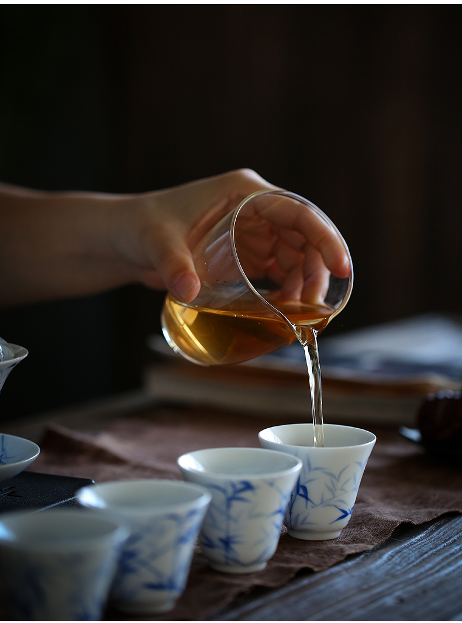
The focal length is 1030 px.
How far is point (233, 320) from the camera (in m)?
0.559
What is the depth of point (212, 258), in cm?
56.5
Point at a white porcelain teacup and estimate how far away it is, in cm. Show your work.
Pixel: (151, 538)
Edges: (148, 478), (154, 612)
Apparent size = sqrt((154 - 148)**2 + (612 - 478)**2) = 134 px
Physical size ~ 5.6 cm
Distance = focal length * physical size / apparent size = 1030 * 5.6 / 134 = 43.0 cm
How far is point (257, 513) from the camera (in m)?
0.465
